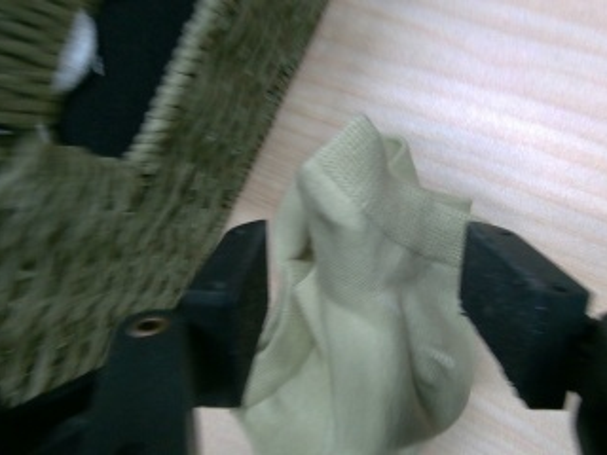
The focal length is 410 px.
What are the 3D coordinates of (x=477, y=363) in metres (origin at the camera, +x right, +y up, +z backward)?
(0.061, -0.048, -0.141)

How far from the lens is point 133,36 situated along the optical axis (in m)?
0.184

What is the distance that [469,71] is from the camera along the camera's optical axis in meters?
0.155

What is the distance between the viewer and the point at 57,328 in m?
0.110

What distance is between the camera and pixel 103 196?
0.340 ft

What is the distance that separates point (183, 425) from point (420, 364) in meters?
0.096

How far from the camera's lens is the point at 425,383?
0.426ft

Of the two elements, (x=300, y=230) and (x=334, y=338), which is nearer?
(x=334, y=338)

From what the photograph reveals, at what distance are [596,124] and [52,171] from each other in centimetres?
17.0

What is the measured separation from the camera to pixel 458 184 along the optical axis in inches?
6.04

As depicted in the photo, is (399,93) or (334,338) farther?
(399,93)

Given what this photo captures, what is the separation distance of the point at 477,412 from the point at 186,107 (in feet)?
0.468

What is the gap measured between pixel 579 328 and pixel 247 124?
0.123 meters

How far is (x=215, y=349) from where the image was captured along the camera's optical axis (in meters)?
0.074

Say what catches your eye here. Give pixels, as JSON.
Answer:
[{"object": "pale green sock", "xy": [365, 321]}]

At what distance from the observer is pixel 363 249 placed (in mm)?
126

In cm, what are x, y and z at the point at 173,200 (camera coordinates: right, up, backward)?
(-4.0, 0.9, -13.2)

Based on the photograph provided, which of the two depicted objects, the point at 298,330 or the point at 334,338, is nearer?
the point at 334,338
